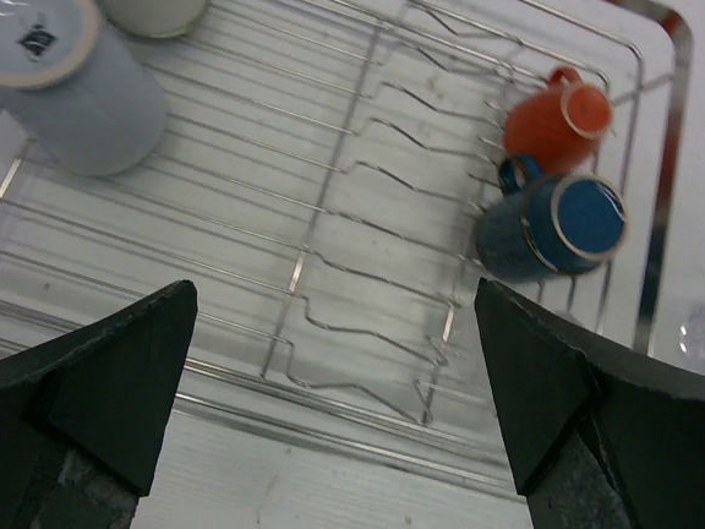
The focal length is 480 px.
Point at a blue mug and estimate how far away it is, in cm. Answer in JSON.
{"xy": [563, 225], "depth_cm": 25.7}
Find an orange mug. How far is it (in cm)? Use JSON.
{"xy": [561, 124], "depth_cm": 30.5}
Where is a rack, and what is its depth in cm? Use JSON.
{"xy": [316, 185], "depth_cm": 35.1}
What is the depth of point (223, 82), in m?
0.36
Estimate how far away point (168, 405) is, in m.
0.13
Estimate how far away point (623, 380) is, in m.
0.07
